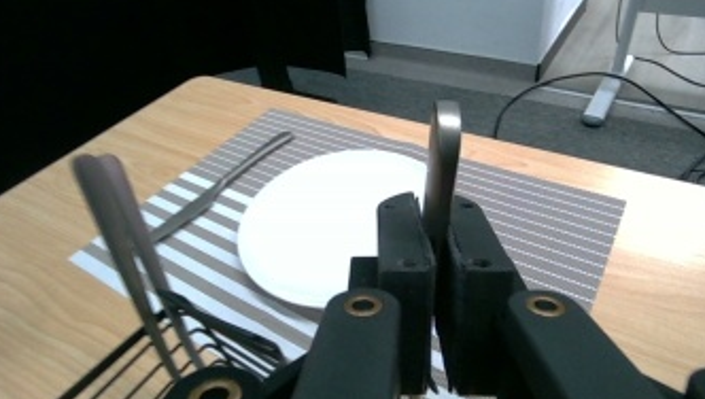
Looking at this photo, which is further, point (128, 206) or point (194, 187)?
point (194, 187)

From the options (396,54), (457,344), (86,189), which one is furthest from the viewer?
(396,54)

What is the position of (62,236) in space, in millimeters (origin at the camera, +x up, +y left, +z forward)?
(-39, 301, 501)

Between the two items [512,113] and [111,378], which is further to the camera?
[512,113]

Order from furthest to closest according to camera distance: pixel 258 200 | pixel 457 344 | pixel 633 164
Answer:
1. pixel 633 164
2. pixel 258 200
3. pixel 457 344

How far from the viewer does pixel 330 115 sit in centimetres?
60.1

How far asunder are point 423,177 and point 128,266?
11.58 inches

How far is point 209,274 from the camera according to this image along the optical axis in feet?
1.393

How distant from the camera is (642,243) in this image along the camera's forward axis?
1.213ft

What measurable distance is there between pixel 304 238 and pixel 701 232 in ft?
1.134

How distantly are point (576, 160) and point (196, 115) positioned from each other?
49.2 cm

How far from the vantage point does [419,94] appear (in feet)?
5.993

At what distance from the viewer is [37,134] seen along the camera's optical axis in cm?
96.7

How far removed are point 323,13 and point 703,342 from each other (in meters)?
1.389

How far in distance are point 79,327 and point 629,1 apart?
1736mm

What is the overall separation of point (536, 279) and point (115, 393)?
1.092 feet

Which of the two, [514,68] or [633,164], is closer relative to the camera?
[633,164]

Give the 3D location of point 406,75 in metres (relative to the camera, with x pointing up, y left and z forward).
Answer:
(0.529, -0.234, 1.962)

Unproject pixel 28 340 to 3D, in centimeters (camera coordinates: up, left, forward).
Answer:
(-11.9, 27.0, 40.4)

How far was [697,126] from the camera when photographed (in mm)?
1395

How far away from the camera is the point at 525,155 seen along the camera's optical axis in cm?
47.9

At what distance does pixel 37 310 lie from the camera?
1.400ft

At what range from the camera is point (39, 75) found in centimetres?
94.8
